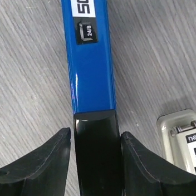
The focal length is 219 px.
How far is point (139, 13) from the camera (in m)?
0.162
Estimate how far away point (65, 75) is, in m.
0.173
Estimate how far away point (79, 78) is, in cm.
12.8
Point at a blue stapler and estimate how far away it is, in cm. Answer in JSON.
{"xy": [89, 58], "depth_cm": 12.7}
